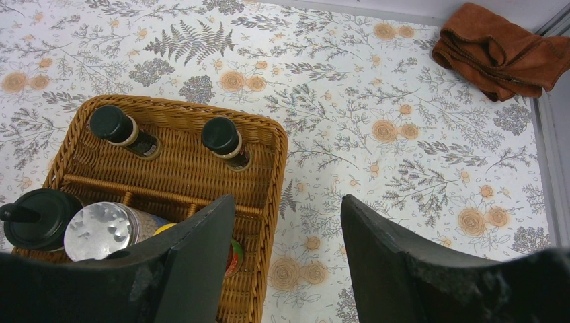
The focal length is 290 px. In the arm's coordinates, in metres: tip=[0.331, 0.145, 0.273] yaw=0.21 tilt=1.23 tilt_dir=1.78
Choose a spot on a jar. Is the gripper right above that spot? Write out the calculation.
Jar: pixel (109, 225)
Where the gripper would land: (286, 245)
Gap right in the image ≈ -0.153 m
Gap up in the image ≈ 0.002 m
Image right, in the arm's axes = (cos(yaw), sin(yaw)) = (cos(0.21), sin(0.21)) = (0.978, 0.208)
Image up, in the arm's axes = (-sin(yaw), cos(yaw)) = (-0.208, 0.978)
Move = gap right × image right + gap up × image up = -0.153 × (0.978, 0.208) + 0.002 × (-0.208, 0.978) = (-0.150, -0.030) m
Target = tip + move = (0.331, 0.145) + (-0.150, -0.030) = (0.181, 0.115) m
Distance to move = √((-0.150)² + (-0.030)²) = 0.153 m
Lined up (within 0.02 m)? 0.153 ≥ 0.02, so no
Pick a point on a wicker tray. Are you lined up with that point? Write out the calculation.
Wicker tray: pixel (169, 185)
Where the gripper would land: (286, 245)
Gap right in the image ≈ -0.168 m
Gap up in the image ≈ 0.082 m
Image right, in the arm's axes = (cos(yaw), sin(yaw)) = (cos(0.21), sin(0.21)) = (0.978, 0.208)
Image up, in the arm's axes = (-sin(yaw), cos(yaw)) = (-0.208, 0.978)
Move = gap right × image right + gap up × image up = -0.168 × (0.978, 0.208) + 0.082 × (-0.208, 0.978) = (-0.181, 0.045) m
Target = tip + move = (0.331, 0.145) + (-0.181, 0.045) = (0.150, 0.190) m
Distance to move = √((-0.181)² + 0.045²) = 0.187 m
Lined up (within 0.02 m)? 0.187 ≥ 0.02, so no
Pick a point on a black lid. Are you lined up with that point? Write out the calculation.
Black lid: pixel (220, 139)
Where the gripper would land: (286, 245)
Gap right in the image ≈ -0.072 m
Gap up in the image ≈ 0.103 m
Image right, in the arm's axes = (cos(yaw), sin(yaw)) = (cos(0.21), sin(0.21)) = (0.978, 0.208)
Image up, in the arm's axes = (-sin(yaw), cos(yaw)) = (-0.208, 0.978)
Move = gap right × image right + gap up × image up = -0.072 × (0.978, 0.208) + 0.103 × (-0.208, 0.978) = (-0.092, 0.086) m
Target = tip + move = (0.331, 0.145) + (-0.092, 0.086) = (0.239, 0.231) m
Distance to move = √((-0.092)² + 0.086²) = 0.126 m
Lined up (within 0.02 m)? 0.126 ≥ 0.02, so no
